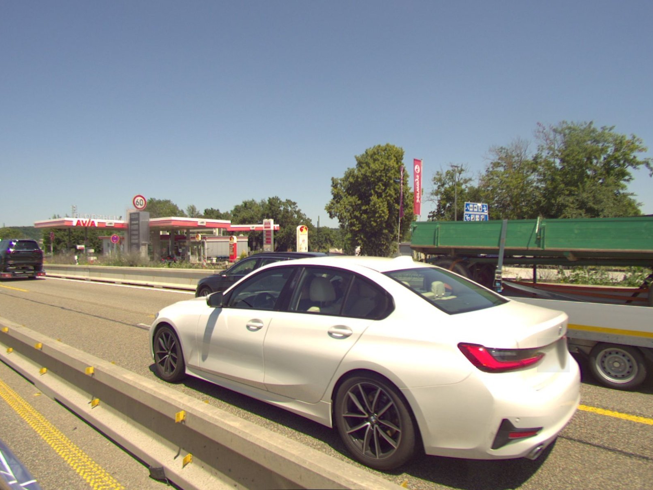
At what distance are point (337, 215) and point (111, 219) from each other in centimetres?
2941

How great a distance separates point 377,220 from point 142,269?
2000 centimetres

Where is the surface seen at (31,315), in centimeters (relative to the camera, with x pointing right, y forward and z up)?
(-715, 973, -166)

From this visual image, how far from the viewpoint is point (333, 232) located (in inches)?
3071

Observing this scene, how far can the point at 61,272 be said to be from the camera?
82.7 ft

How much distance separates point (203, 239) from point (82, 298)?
1599 inches

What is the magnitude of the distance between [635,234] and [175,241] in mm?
58599

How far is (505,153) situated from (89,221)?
48816 mm

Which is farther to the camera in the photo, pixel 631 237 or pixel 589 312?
pixel 631 237

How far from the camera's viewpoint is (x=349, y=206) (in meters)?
35.8

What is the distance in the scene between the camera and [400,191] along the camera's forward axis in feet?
115

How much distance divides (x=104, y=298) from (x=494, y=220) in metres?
13.0

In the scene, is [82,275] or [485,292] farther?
[82,275]

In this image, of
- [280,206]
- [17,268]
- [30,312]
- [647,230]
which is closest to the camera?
[647,230]

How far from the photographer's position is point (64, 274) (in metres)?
24.9

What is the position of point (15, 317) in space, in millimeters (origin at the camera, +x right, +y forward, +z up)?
(-7371, 9517, -1661)

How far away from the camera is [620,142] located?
4101 cm

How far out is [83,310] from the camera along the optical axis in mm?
10568

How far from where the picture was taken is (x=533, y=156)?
3981 centimetres

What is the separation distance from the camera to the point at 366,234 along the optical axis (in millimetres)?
35267

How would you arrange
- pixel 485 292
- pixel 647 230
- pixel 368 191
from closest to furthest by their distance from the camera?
pixel 485 292
pixel 647 230
pixel 368 191

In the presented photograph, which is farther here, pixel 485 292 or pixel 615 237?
pixel 615 237

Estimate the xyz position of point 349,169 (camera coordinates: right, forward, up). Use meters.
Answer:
(2.10, 37.10, 6.72)
